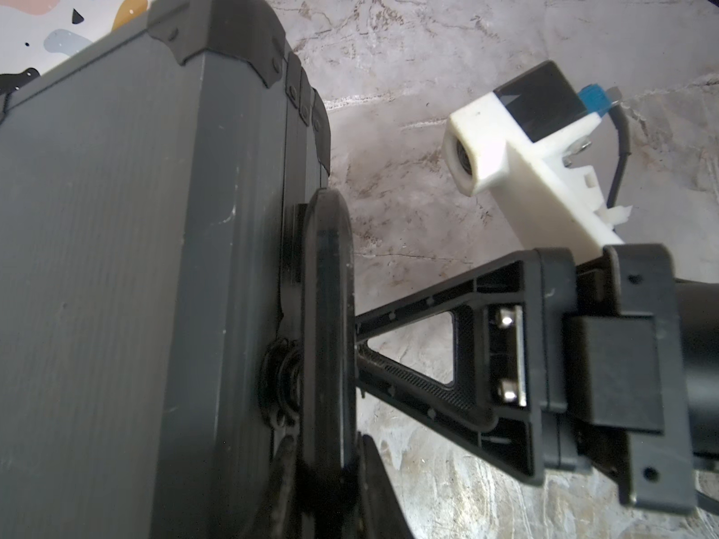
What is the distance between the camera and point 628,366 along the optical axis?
8.4 cm

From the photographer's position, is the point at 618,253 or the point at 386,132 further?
the point at 386,132

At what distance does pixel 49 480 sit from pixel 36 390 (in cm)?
3.1

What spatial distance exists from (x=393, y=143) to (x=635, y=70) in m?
0.237

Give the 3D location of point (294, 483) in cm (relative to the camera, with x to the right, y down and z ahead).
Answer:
(-1.5, 4.5, 6.6)

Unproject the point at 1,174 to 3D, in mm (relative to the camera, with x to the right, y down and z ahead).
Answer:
(-202, -51, 152)

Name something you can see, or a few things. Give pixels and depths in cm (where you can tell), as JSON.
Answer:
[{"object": "black corner cap", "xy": [219, 33], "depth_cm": 10.9}, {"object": "black handle", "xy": [327, 280]}]

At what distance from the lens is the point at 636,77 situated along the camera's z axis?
1.039 feet

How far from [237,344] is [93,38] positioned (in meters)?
0.433

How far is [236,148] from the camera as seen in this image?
4.00 inches

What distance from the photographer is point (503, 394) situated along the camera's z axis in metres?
0.098

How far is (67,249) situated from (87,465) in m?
0.079

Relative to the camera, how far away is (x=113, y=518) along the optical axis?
7.3cm

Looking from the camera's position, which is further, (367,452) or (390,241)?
(390,241)

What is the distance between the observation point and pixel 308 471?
0.065 meters

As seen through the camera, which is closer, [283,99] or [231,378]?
[231,378]

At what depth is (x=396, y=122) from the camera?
0.958 feet

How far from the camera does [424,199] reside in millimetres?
275
